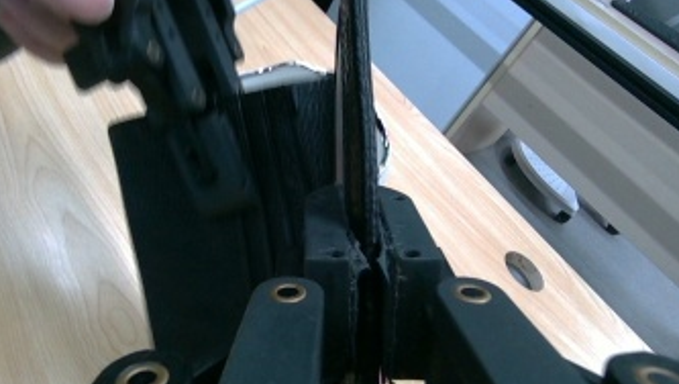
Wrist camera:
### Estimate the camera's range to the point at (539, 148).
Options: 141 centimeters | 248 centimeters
141 centimeters

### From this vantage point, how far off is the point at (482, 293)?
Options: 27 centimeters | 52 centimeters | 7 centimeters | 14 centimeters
7 centimeters

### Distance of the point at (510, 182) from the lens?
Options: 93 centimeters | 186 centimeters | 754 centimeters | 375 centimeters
186 centimeters

